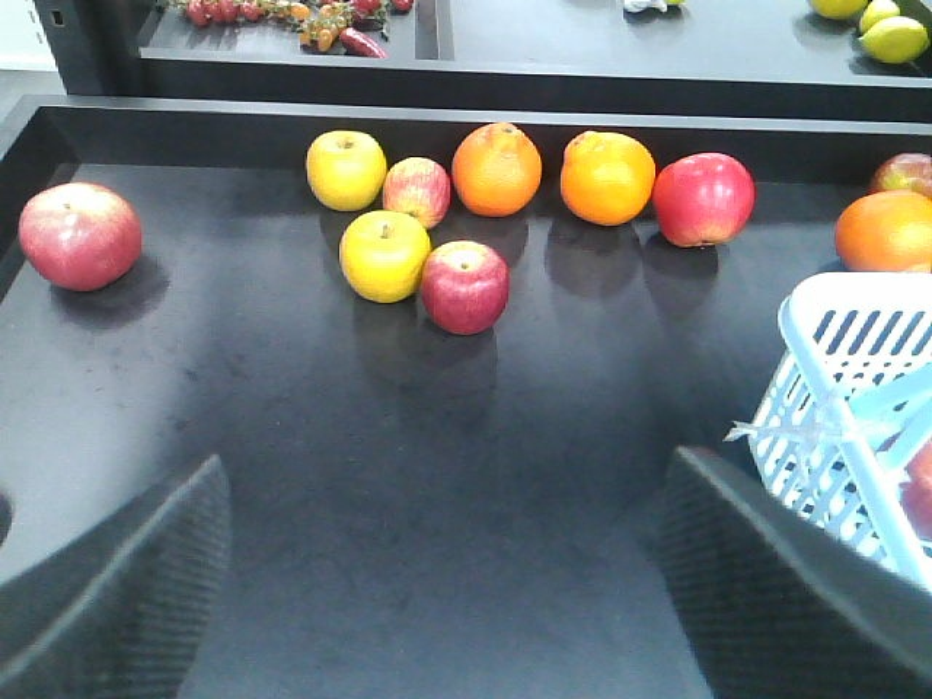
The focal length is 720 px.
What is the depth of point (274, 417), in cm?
56.2
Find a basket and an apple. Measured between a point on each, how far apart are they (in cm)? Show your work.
Basket: at (842, 418), depth ~ 40.5 cm
Apple: at (79, 229), depth ~ 59.3 cm
Gap in the image plane ~ 53.6 cm
Depth gap = 59.3 - 40.5 = 18.8 cm
Straight-line distance = sqrt(gap in the image plane**2 + depth gap**2) = sqrt(53.6**2 + 18.8**2) = 56.8 cm
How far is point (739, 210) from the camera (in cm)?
67.6
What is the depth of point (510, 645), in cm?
45.4
